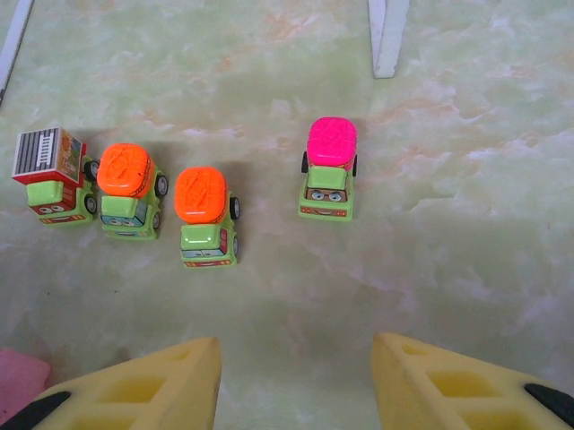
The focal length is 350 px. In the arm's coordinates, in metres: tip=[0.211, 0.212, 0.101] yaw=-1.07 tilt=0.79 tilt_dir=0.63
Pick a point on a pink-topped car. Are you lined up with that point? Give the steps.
Pink-topped car: at (329, 165)
Going straight down, the gripper lands at: (318, 347)
Offset right in the image: about 0.011 m
Offset up in the image: about 0.087 m
Image right, in the arm's axes = (cos(yaw), sin(yaw)) = (cos(-1.07), sin(-1.07)) = (0.480, -0.877)
Image up, in the arm's axes = (-sin(yaw), cos(yaw)) = (0.877, 0.480)
Move = offset right * image right + offset up * image up = 0.011 * (0.480, -0.877) + 0.087 * (0.877, 0.480) = (0.082, 0.032) m
New position = tip + move = (0.211, 0.212) + (0.082, 0.032) = (0.293, 0.244) m
Distance to move = sqrt(0.082^2 + 0.032^2) = 0.088 m
Lined up (within 0.02 m)? 0.088 >= 0.02, so no
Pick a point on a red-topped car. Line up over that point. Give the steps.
Red-topped car: at (53, 175)
Going straight down, the gripper lands at: (318, 347)
Offset right in the image: about -0.139 m
Offset up in the image: about 0.091 m
Image right, in the arm's axes = (cos(yaw), sin(yaw)) = (cos(-1.07), sin(-1.07)) = (0.480, -0.877)
Image up, in the arm's axes = (-sin(yaw), cos(yaw)) = (0.877, 0.480)
Move = offset right * image right + offset up * image up = -0.139 * (0.480, -0.877) + 0.091 * (0.877, 0.480) = (0.013, 0.166) m
New position = tip + move = (0.211, 0.212) + (0.013, 0.166) = (0.224, 0.378) m
Distance to move = sqrt(0.013^2 + 0.166^2) = 0.167 m
Lined up before the move (within 0.02 m)? 0.167 >= 0.02, so no
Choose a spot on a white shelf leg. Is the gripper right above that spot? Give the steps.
White shelf leg: at (387, 37)
Going straight down, the gripper lands at: (318, 347)
Offset right in the image: about 0.048 m
Offset up in the image: about 0.160 m
Image right, in the arm's axes = (cos(yaw), sin(yaw)) = (cos(-1.07), sin(-1.07)) = (0.480, -0.877)
Image up, in the arm's axes = (-sin(yaw), cos(yaw)) = (0.877, 0.480)
Move = offset right * image right + offset up * image up = 0.048 * (0.480, -0.877) + 0.160 * (0.877, 0.480) = (0.163, 0.035) m
New position = tip + move = (0.211, 0.212) + (0.163, 0.035) = (0.374, 0.247) m
Distance to move = sqrt(0.163^2 + 0.035^2) = 0.167 m
Lined up (within 0.02 m)? 0.167 >= 0.02, so no
